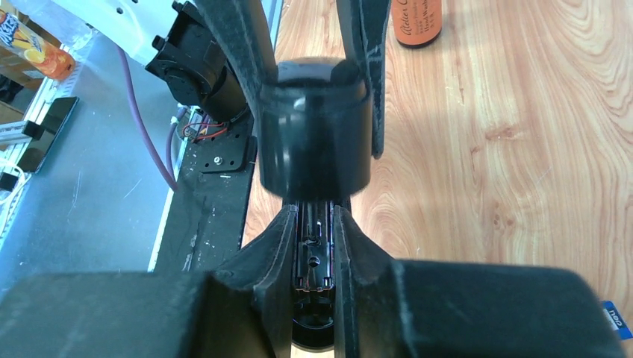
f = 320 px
Operator: Looking at this photo, what's the depth of the brown bottle seen at (416, 22) in cm? Leave out the unit.
Robot: 35.6
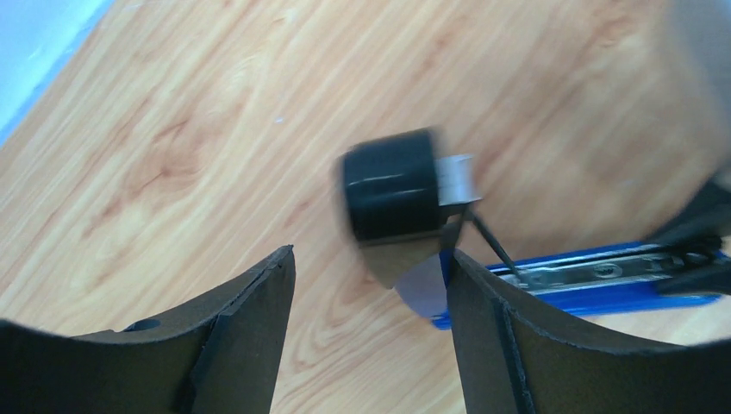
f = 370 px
Operator: Looking at this photo, what's the depth of the point at (335, 155) in cm? Leave out the unit.
Robot: 25.9
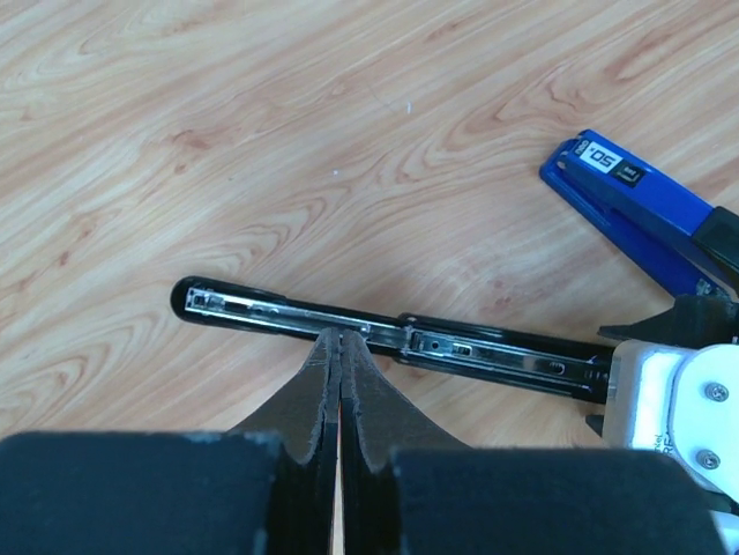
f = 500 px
Operator: Looking at this photo, what's the depth of the blue stapler seen at (655, 220) in cm? Leave out the unit.
Robot: 28.7
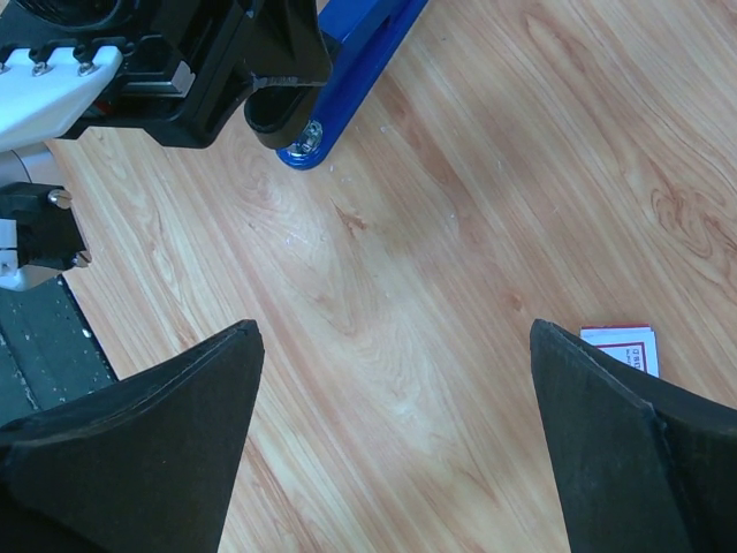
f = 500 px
Operator: Looking at this photo, what's the depth of the point at (319, 270) in cm? Leave out the unit.
Robot: 31.8
